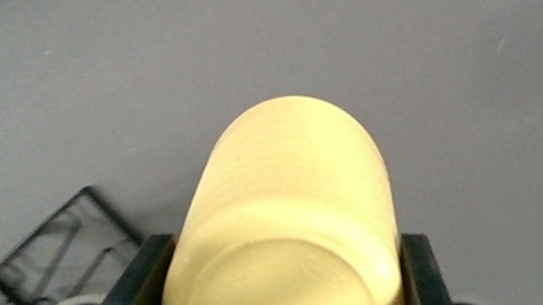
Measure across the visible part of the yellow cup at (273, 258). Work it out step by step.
Physical span ≈ 5.4 cm
Opposite edges: (173, 258), (397, 258)
Span in pixels = 397 - 173 = 224 px
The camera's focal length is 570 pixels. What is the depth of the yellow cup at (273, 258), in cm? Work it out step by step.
Depth = focal length · physical span / span in pixels = 570 · 5.4 / 224 = 13.7 cm
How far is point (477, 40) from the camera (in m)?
0.487
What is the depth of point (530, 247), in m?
0.524
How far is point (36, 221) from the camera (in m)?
0.524
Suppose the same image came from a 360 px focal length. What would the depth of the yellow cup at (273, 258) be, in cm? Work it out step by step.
Depth = focal length · physical span / span in pixels = 360 · 5.4 / 224 = 8.7 cm
